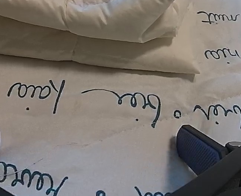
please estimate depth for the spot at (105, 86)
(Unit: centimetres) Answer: 18.8 centimetres
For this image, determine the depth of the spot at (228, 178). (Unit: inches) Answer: 2.9 inches
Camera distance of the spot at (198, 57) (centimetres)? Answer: 22.1 centimetres
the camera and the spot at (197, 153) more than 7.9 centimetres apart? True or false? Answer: true
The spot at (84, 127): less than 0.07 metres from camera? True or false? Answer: false
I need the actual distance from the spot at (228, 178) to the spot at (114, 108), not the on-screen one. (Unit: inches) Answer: 4.3 inches
